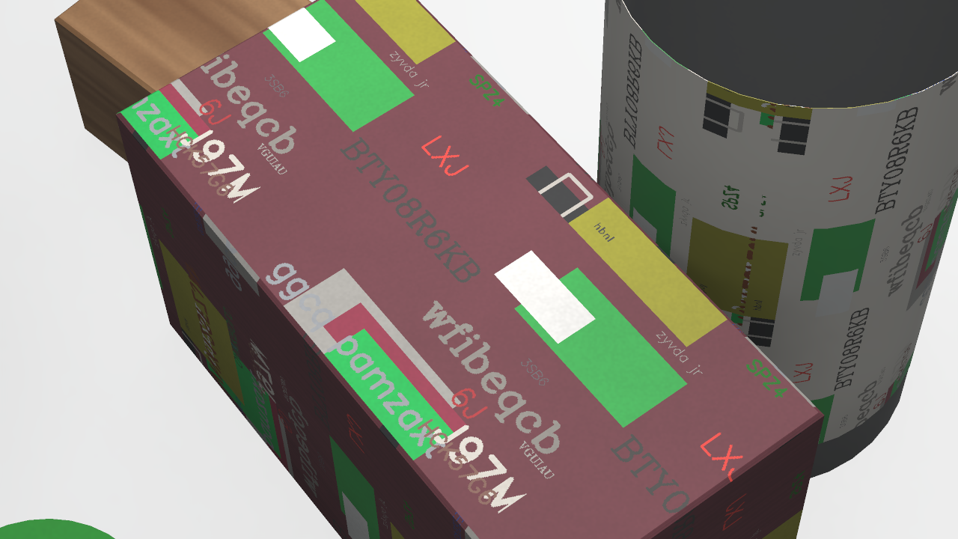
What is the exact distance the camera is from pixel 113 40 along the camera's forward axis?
0.472 metres

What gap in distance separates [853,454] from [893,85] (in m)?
0.132

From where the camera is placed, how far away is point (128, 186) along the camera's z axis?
50.1cm

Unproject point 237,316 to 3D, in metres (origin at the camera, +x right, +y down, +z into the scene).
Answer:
(-0.047, 0.009, 0.420)

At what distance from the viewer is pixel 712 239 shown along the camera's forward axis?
38.4 cm

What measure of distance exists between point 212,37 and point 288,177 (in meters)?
0.078

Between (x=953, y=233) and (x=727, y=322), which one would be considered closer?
(x=727, y=322)

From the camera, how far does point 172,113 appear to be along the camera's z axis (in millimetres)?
414

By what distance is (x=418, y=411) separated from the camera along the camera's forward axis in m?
0.377

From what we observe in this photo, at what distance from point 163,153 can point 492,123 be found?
0.063m

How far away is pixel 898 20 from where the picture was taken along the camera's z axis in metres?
0.330

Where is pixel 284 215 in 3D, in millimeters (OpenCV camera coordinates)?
(-36, -10, 400)

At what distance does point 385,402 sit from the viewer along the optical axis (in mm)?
378

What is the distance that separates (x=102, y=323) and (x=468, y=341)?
126mm

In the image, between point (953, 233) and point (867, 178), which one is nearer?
point (867, 178)

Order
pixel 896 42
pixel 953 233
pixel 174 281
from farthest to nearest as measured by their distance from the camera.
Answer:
pixel 953 233 → pixel 174 281 → pixel 896 42

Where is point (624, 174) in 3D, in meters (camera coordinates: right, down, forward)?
(0.027, -0.017, 0.394)

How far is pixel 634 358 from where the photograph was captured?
1.252ft

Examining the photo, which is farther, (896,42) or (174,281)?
(174,281)

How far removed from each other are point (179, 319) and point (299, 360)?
76 mm

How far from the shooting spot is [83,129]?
0.510m

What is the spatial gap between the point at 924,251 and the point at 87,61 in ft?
0.632

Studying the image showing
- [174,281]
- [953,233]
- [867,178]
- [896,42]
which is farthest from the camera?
[953,233]
